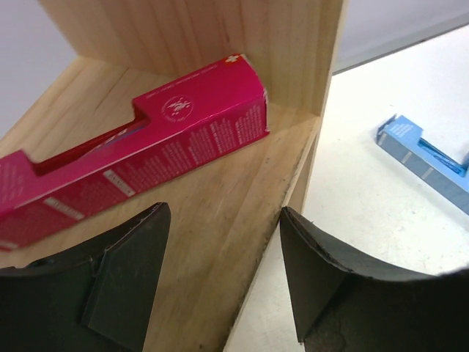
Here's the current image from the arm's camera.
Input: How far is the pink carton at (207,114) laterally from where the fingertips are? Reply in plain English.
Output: My estimate is 0.7cm to the left.
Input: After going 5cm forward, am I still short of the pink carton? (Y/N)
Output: N.
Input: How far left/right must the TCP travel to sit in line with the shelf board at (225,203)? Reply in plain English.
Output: About 0.1cm to the right.
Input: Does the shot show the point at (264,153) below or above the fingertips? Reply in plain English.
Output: The point at (264,153) appears above the fingertips in the shot.
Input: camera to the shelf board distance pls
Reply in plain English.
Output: That's 14.9cm.
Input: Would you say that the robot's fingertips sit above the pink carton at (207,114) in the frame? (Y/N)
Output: N.
